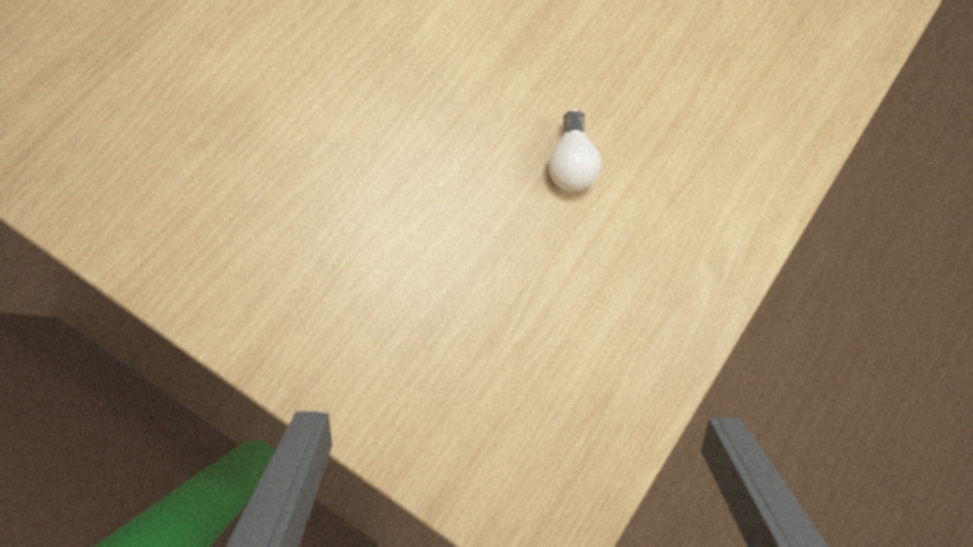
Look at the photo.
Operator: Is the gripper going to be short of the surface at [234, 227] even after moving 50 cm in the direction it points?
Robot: no
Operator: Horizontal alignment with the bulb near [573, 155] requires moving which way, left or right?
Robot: right
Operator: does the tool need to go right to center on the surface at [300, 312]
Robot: no
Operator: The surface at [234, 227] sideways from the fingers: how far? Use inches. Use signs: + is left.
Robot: 7.0
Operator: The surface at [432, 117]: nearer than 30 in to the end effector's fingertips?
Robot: yes
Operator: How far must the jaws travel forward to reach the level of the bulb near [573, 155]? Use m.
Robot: 0.298
